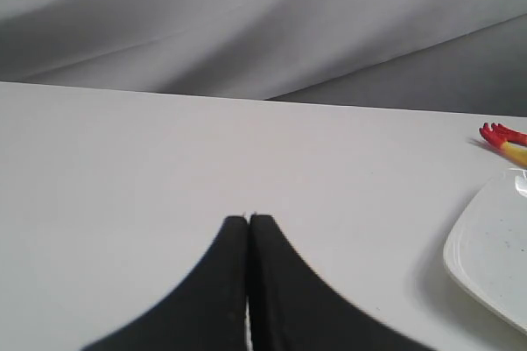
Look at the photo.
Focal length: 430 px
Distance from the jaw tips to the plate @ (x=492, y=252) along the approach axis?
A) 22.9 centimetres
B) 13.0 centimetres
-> A
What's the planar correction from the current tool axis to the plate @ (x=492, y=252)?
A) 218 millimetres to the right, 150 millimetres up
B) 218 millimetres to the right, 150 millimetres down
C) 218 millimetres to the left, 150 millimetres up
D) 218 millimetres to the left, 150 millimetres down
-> B
